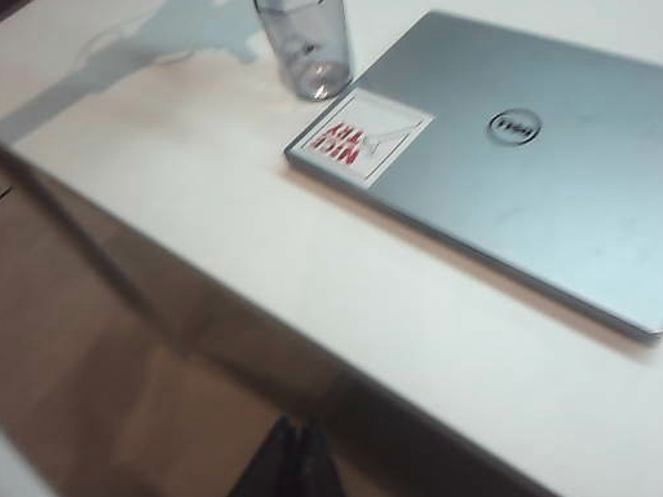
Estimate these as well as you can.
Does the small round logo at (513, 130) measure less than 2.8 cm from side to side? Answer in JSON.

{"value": false}

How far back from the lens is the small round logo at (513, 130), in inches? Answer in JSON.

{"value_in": 18.5}

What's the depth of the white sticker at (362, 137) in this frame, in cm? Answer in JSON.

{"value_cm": 50.2}

